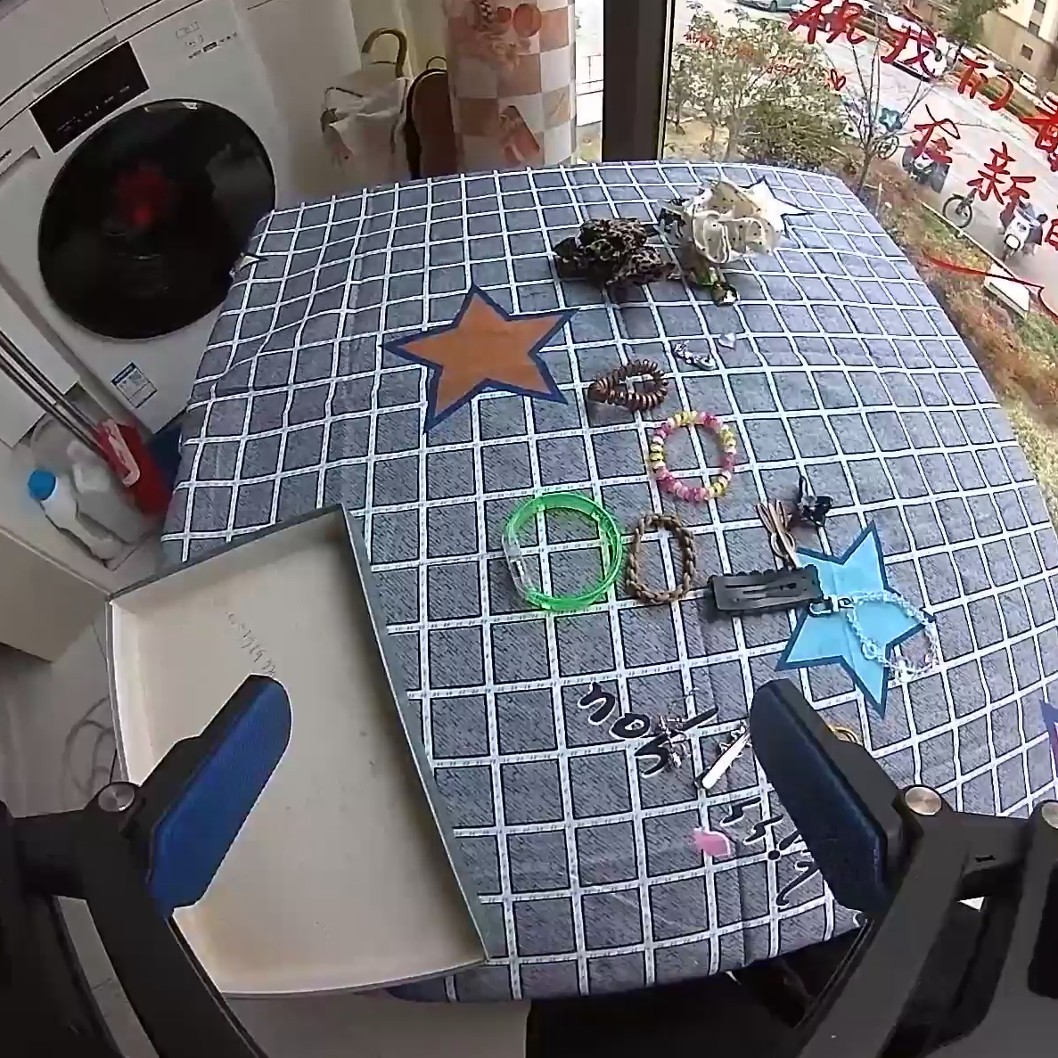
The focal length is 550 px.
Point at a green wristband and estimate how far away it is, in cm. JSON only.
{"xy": [543, 503], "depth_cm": 36.9}
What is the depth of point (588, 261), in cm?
44.1
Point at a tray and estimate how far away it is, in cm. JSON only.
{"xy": [340, 889], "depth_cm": 26.7}
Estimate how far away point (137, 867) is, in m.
0.053
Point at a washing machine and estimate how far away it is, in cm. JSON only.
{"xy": [121, 181], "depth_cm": 64.0}
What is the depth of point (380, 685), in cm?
32.1
